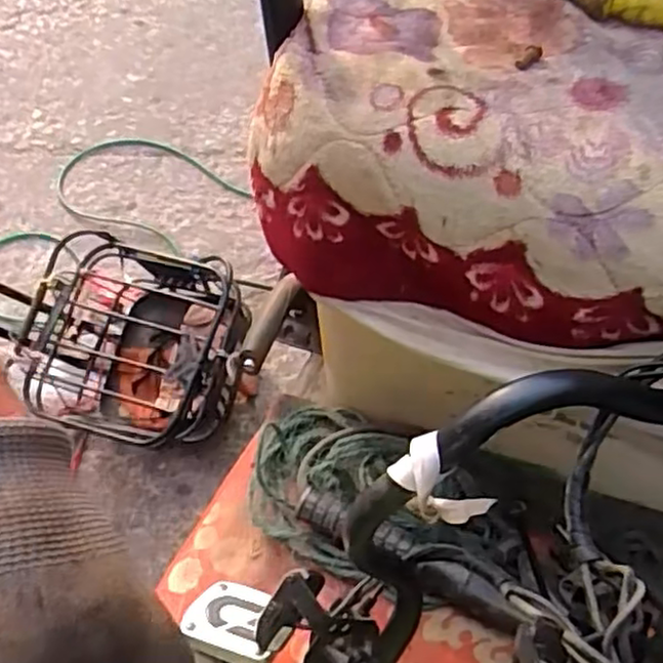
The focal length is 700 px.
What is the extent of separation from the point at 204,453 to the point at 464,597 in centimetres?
64.9

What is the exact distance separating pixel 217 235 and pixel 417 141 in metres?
1.088

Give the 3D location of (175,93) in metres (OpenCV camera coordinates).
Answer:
(-0.397, -0.607, 1.802)

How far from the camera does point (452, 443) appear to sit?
39.9 centimetres

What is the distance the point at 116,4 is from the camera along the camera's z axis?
2192 millimetres

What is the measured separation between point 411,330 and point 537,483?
268 mm

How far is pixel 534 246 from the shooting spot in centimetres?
46.8

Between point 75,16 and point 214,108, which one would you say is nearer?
point 214,108

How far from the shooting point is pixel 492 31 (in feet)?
1.790

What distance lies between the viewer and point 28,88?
1.906 meters

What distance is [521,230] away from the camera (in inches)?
18.37

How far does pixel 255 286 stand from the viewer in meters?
1.378

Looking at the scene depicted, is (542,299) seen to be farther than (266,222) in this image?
No

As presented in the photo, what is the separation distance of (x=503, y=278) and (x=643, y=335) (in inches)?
4.05

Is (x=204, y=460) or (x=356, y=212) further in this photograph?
(x=204, y=460)

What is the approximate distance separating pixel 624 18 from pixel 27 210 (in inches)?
55.28

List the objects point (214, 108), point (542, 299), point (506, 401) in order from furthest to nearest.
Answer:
1. point (214, 108)
2. point (542, 299)
3. point (506, 401)

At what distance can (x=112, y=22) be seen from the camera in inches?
85.25

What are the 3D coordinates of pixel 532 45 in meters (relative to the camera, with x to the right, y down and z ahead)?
(0.156, -0.221, 0.535)

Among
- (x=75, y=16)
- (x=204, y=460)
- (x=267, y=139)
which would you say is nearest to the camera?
(x=267, y=139)

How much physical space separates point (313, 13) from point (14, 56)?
5.829ft

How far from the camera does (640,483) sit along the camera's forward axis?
66.0 cm

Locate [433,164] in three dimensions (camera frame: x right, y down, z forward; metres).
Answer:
(0.071, -0.115, 0.478)
